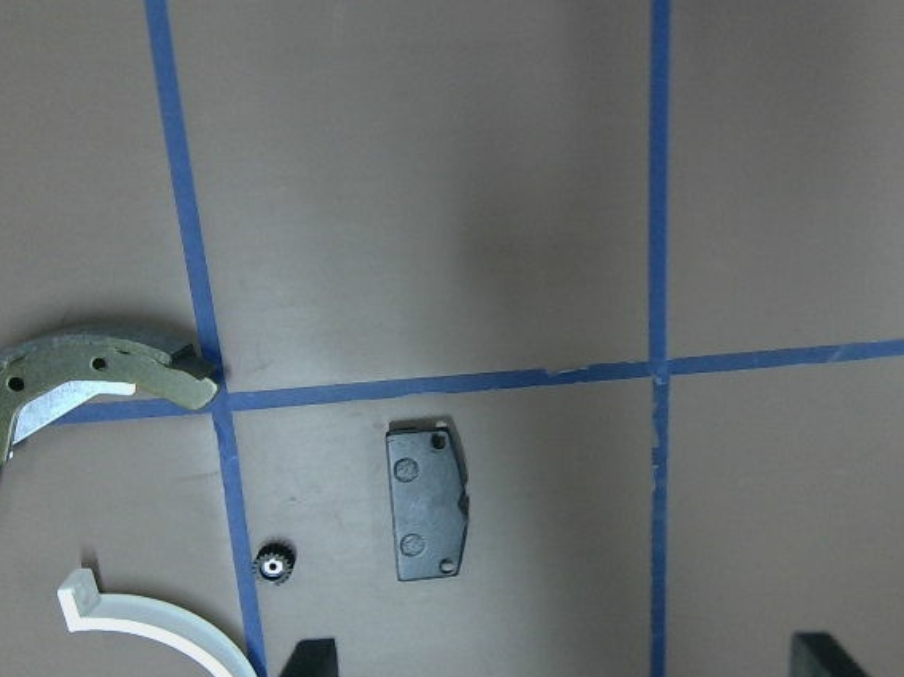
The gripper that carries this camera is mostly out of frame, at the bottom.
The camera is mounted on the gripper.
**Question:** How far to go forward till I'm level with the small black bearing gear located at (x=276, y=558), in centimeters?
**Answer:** The approach depth from the fingertips to the small black bearing gear located at (x=276, y=558) is about 25.6 cm.

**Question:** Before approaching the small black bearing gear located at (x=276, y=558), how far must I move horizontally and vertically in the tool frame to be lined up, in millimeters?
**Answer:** The in-plane displacement from the gripper axis to the small black bearing gear located at (x=276, y=558) amounts to 144 mm to the left and 71 mm down.

